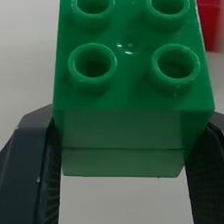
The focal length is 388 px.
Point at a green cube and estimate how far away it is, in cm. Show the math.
Position in the image: (133, 77)
Edge pixels: (54, 81), (211, 83)
Size in the image = sqrt((211 - 54)^2 + (83 - 81)^2) = 157 px
Physical size ≈ 3.3 cm
Distance from the camera = focal length * physical size / size in the image = 388 * 3.3 / 157 = 8.2 cm
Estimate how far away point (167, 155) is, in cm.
9.4
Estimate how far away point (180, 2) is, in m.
0.091
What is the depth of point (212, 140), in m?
0.081
